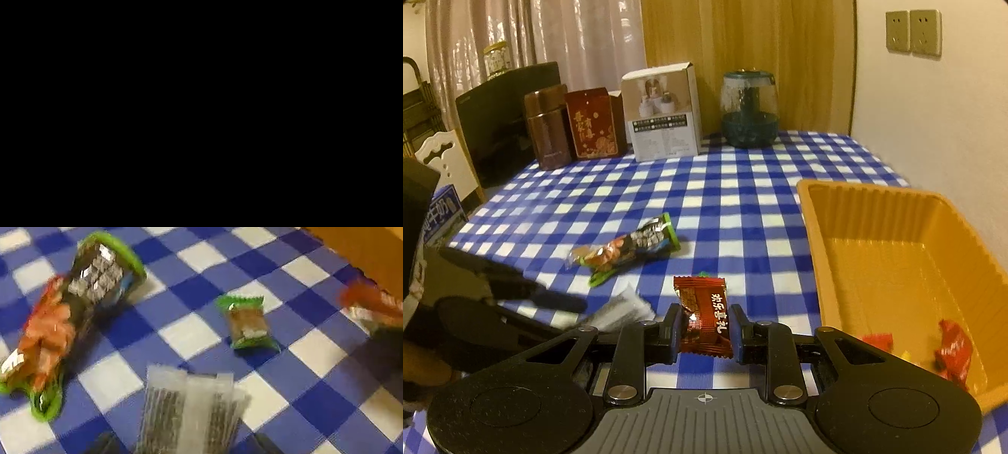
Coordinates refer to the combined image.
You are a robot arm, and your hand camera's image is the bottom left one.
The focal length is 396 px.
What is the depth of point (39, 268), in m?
0.272
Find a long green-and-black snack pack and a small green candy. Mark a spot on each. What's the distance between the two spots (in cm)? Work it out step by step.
Long green-and-black snack pack: at (85, 306), depth ≈ 20.9 cm
Small green candy: at (249, 322), depth ≈ 22.4 cm
Offset in the image plane ≈ 9.1 cm
Depth offset = 22.4 − 20.9 = 1.5 cm
Distance = √(offset in the image plane² + depth offset²) = √(9.1² + 1.5²) = 9.2 cm
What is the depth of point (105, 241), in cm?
23.0
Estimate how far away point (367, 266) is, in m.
0.268
